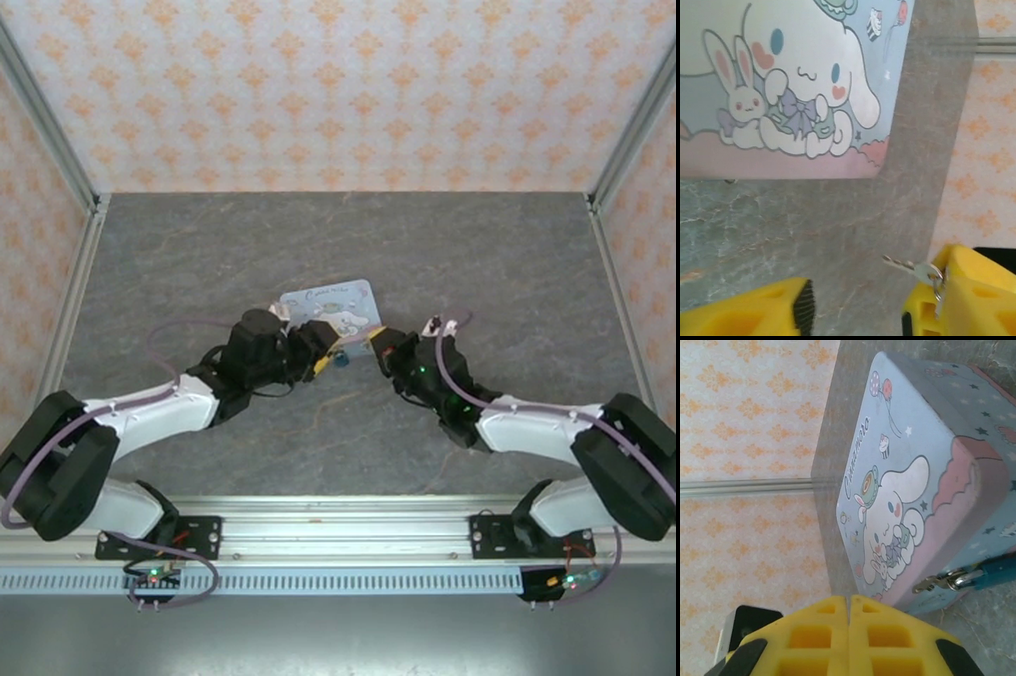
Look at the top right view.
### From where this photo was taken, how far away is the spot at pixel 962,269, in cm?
13.2

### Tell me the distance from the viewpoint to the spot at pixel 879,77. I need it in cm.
16.8

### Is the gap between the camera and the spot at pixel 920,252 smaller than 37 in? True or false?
true

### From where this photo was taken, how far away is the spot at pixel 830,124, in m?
0.139

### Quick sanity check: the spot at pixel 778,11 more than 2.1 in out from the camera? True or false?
true

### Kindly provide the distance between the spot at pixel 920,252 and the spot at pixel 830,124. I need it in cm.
49.7

